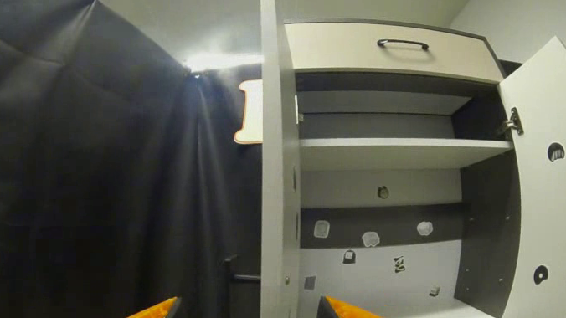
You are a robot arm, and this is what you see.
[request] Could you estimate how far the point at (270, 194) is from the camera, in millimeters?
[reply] 193 mm or so.
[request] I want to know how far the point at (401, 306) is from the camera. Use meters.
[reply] The depth is 0.524 m.
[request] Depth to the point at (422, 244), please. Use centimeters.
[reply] It's 56.2 cm away.
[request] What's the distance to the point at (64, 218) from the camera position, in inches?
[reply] Its depth is about 18.4 in.
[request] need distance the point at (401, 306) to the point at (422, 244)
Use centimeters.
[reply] Around 18.4 cm.
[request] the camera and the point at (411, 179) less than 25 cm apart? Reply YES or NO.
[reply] NO.
